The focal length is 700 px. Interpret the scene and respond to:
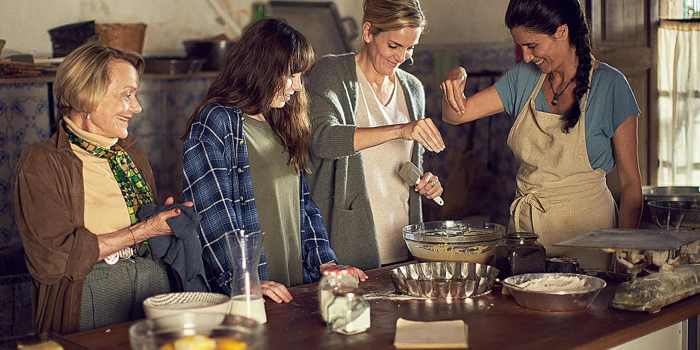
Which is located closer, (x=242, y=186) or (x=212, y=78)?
(x=242, y=186)

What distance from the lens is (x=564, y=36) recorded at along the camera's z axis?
101 inches

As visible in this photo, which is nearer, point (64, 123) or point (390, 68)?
point (64, 123)

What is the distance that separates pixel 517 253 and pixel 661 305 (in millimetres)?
428

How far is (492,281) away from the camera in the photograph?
2.17 meters

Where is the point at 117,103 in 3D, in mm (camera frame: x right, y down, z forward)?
(-775, -239, 2336)

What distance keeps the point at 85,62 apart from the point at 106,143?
0.90 feet

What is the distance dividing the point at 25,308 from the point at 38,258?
1.99m

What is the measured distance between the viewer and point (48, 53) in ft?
14.3

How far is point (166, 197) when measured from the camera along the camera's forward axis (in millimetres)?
4914

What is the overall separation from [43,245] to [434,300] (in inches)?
48.0

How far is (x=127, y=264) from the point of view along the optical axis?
2.33 m

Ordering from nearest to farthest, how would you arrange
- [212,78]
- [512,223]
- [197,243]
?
1. [197,243]
2. [512,223]
3. [212,78]

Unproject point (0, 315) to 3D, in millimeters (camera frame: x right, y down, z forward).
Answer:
(-1913, 769, 3826)

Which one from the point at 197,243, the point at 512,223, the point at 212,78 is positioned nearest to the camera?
the point at 197,243

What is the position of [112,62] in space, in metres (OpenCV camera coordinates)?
(-0.80, -0.38, 2.35)

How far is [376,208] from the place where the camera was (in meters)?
3.05

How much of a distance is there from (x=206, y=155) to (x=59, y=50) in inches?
95.1

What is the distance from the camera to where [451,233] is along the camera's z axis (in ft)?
8.34

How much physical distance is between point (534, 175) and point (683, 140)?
6.53ft

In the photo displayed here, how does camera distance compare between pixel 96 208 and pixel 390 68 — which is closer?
pixel 96 208

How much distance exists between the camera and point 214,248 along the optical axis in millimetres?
2297

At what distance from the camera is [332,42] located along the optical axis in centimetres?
548
